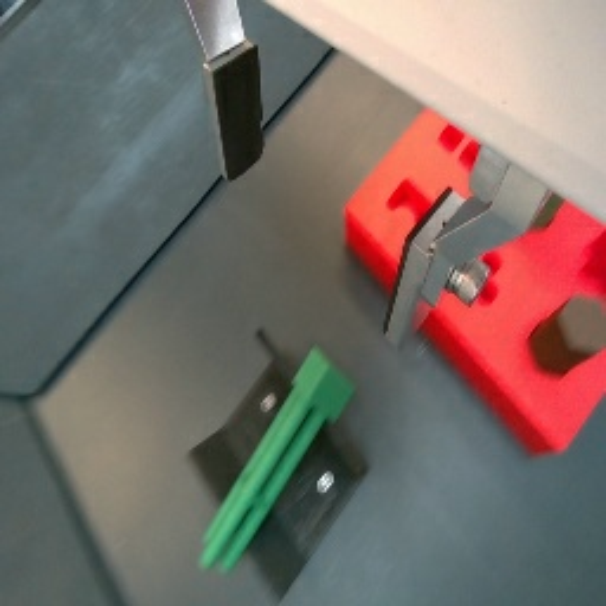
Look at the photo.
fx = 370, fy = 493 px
how far away is point <574, 349> from point <462, 574>
A: 9.9 centimeters
B: 16.4 centimeters
B: 16.4 centimeters
Need depth of point <462, 574> from the camera.
A: 30.3 centimeters
B: 62.2 centimeters
A: 30.3 centimeters
How much distance separates the camera from point <524, 555>?
A: 29.9 centimeters
B: 15.4 centimeters
A: 29.9 centimeters
From point <211, 384>, how far is point <524, 555>?
A: 52.9 centimeters
B: 29.9 centimeters
B: 29.9 centimeters
